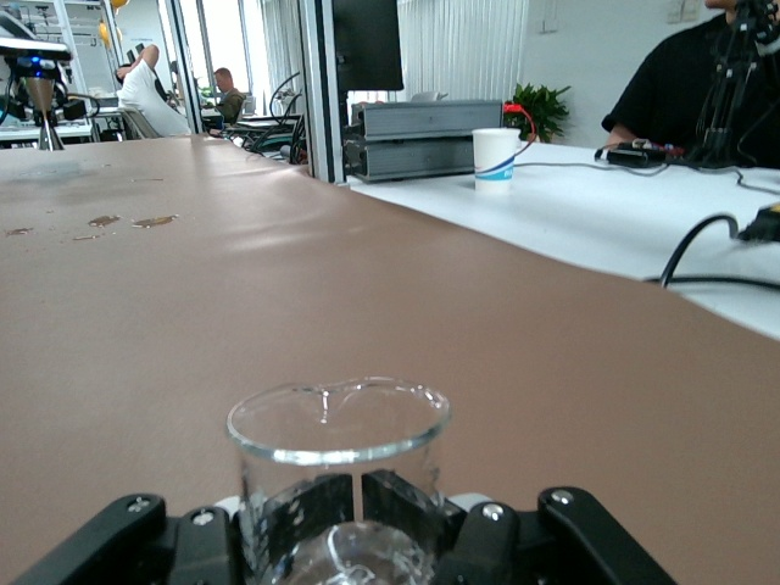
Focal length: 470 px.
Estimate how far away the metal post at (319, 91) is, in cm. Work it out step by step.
Real size ≈ 4.3 cm
Opposite edges: (305, 93), (336, 90)
Apparent size = √((336 - 305)² + (93 - 90)²) = 31 px
Distance = focal length × real size / apparent size = 470 × 4.3 / 31 = 65.2 cm
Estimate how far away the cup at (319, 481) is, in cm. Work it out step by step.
Real size ≈ 4.2 cm
Opposite edges: (243, 481), (436, 481)
Apparent size = 436 - 243 = 193 px
Distance = focal length × real size / apparent size = 470 × 4.2 / 193 = 10.2 cm
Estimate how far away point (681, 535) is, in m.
0.152
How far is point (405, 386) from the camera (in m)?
0.134
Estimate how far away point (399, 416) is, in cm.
12.8
